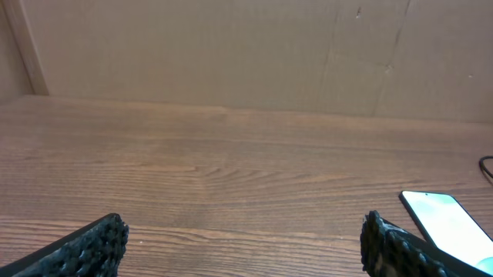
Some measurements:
Measure how far the phone at (451, 230) is from the gripper's fingertips. I need it in cm. 34.2
